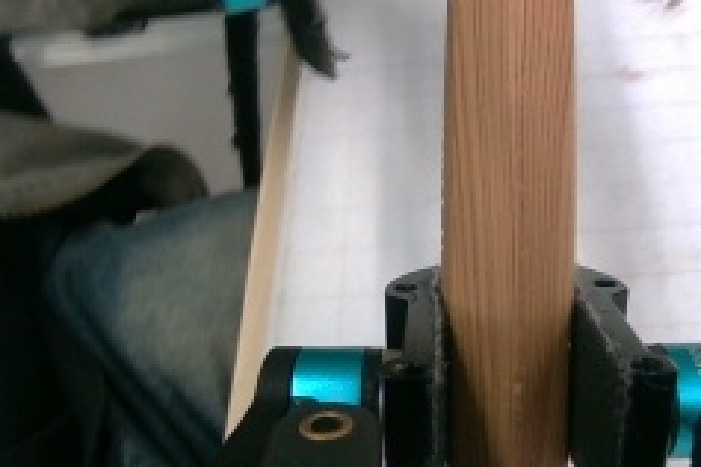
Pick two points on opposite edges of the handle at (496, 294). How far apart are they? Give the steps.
Real span: about 1.7 cm
Edge pixels: (445, 294), (572, 294)
Apparent span = 572 - 445 = 127 px
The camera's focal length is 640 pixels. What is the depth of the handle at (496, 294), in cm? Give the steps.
Distance = focal length * real span / apparent span = 640 * 1.7 / 127 = 8.6 cm
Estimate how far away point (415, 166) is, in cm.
26.1
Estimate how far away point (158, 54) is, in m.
1.381
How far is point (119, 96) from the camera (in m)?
1.334
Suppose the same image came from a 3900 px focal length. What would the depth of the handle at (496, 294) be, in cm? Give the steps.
Distance = focal length * real span / apparent span = 3900 * 1.7 / 127 = 52.2 cm
